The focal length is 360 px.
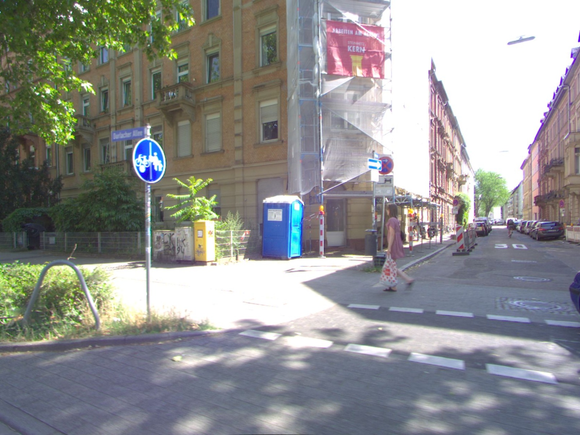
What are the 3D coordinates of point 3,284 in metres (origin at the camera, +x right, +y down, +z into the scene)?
(-4.16, 0.94, 4.95)

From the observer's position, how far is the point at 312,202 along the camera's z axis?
16513 mm

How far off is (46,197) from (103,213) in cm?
1195

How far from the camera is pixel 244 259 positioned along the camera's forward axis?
40.5 feet

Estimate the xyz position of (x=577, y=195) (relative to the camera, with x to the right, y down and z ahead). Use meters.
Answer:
(26.69, -1.90, 34.54)

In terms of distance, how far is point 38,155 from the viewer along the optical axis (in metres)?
28.4

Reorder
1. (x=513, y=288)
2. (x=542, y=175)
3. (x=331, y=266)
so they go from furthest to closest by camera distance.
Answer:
1. (x=542, y=175)
2. (x=331, y=266)
3. (x=513, y=288)

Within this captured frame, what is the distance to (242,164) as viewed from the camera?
17.9 metres

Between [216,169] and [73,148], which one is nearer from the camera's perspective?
[216,169]

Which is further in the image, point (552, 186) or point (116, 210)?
point (552, 186)

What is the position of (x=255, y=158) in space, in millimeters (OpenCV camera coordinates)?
(-1726, -2836, 17688)

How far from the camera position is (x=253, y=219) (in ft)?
58.1

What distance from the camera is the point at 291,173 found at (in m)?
15.3

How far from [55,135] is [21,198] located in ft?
44.7

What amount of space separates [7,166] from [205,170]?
41.9 feet

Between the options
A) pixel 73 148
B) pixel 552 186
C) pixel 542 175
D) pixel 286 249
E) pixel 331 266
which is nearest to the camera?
pixel 331 266

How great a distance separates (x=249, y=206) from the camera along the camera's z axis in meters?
17.8

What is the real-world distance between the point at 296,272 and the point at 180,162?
12.9 meters

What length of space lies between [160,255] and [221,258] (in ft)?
7.40

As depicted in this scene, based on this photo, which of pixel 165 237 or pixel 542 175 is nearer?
pixel 165 237

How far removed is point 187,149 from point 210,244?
11056 millimetres

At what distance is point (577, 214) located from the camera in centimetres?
3499

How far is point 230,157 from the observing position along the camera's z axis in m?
18.6
